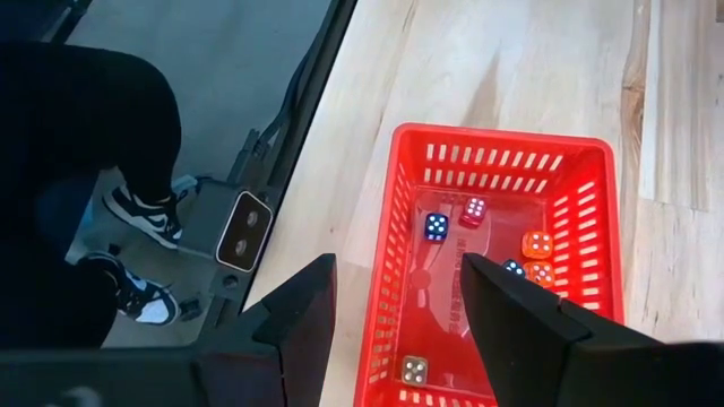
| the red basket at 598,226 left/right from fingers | Right 10 centimetres. |
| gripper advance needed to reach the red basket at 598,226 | 7 centimetres. |
